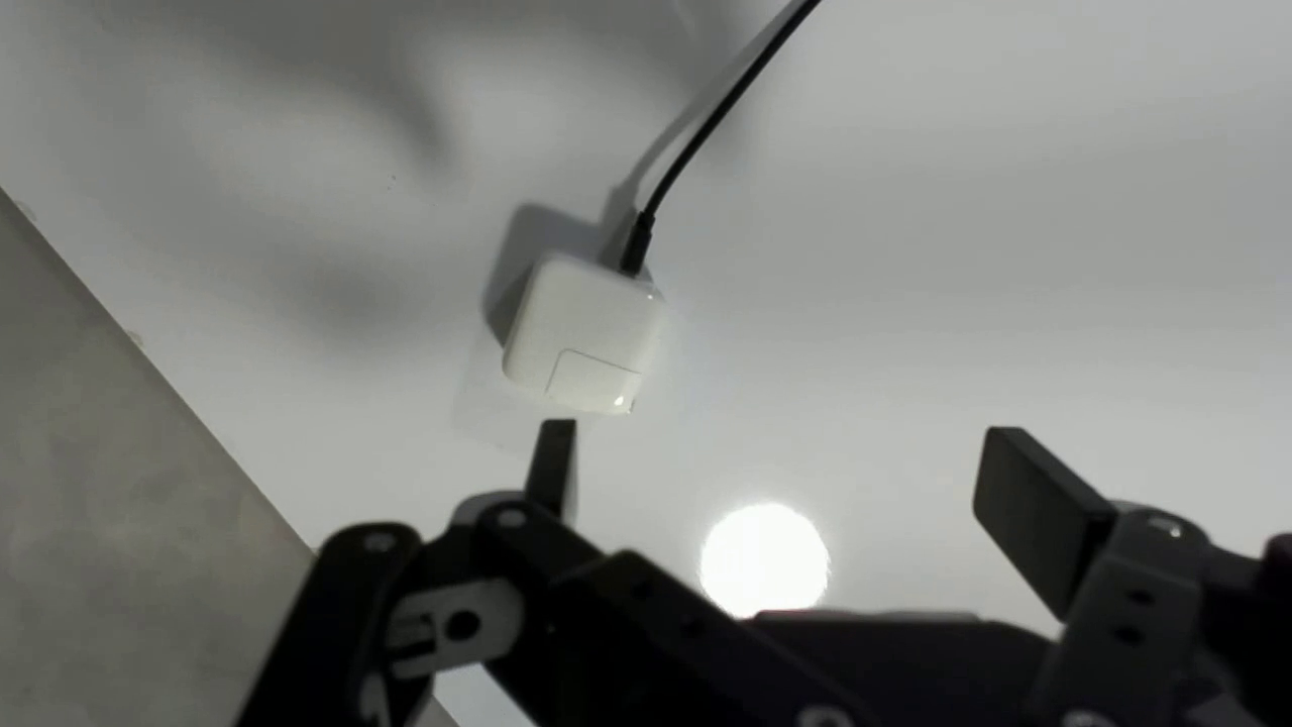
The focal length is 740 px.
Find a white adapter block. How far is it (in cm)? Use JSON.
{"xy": [589, 319], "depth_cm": 23.2}
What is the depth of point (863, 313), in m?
0.273
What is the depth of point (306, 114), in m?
0.241
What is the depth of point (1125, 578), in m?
0.095
